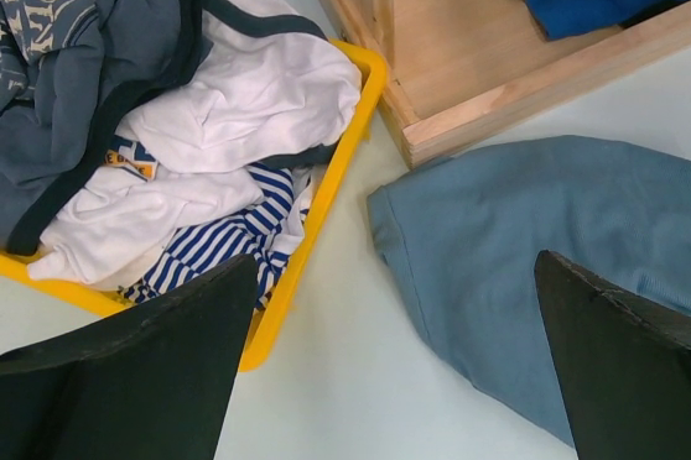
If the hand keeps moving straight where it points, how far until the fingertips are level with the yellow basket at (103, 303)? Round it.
about 7 cm
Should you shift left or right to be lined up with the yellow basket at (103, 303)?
left
